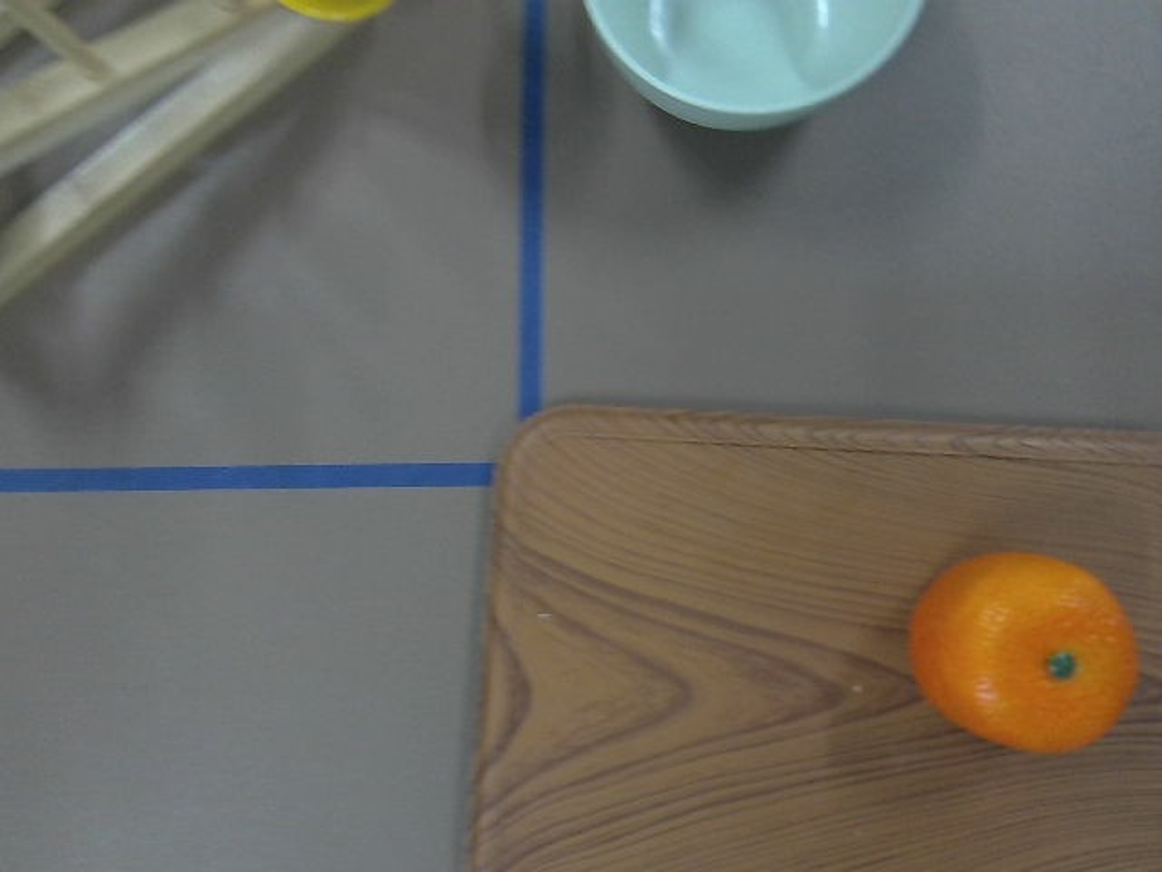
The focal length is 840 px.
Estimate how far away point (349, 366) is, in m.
0.37
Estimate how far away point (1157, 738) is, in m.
0.33
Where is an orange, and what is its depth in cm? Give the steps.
Pixel: (1023, 653)
Endpoints: (1024, 554), (1024, 749)
Span in the image = 749 - 554 = 195 px
Real span: about 6.8 cm
Distance = focal length * real span / span in the image = 840 * 6.8 / 195 = 29.3 cm
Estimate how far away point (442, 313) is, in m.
0.37
